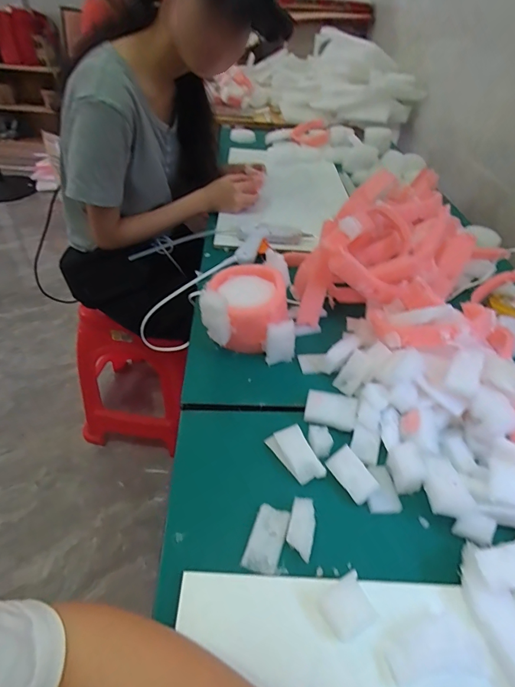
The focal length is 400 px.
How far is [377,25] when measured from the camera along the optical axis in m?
2.04

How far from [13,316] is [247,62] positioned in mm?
1587

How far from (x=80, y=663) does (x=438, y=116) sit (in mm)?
1729

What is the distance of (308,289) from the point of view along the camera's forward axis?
566 mm

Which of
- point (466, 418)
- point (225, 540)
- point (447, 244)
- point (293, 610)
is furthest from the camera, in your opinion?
point (447, 244)

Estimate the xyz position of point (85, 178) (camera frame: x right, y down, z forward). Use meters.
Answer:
(-0.304, -0.291, 0.700)

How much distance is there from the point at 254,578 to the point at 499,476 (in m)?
0.24

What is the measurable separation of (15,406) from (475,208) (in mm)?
1675

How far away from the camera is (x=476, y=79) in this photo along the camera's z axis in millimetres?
1287

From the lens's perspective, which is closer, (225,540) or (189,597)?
(189,597)

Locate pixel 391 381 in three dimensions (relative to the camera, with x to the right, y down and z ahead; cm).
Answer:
(15.2, 4.3, 45.0)

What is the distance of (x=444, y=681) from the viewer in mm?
281

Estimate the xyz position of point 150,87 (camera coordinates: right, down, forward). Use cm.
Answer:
(-19.4, -46.3, 71.8)

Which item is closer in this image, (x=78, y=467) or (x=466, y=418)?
(x=466, y=418)

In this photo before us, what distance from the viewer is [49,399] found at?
139.8cm

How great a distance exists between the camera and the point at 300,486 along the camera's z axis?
1.295 ft

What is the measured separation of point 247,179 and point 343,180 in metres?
0.38

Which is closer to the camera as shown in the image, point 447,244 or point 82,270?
point 447,244

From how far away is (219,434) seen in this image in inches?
17.27

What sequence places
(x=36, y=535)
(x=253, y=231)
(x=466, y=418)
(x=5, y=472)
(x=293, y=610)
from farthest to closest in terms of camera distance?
1. (x=5, y=472)
2. (x=36, y=535)
3. (x=253, y=231)
4. (x=466, y=418)
5. (x=293, y=610)

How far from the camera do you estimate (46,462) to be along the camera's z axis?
3.984 ft

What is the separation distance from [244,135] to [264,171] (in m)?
0.45

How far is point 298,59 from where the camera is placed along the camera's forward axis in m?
1.87
